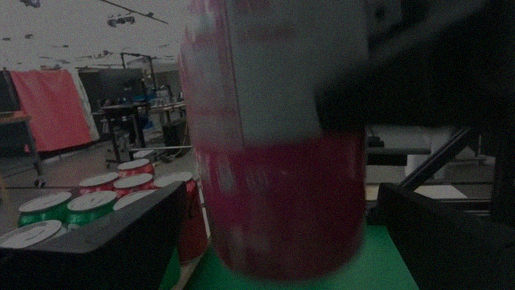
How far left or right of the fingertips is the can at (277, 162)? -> Left: 0.2 inches
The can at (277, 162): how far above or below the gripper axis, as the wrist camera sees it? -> Up: 1.0 inches
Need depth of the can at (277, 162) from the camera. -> 2.9 inches
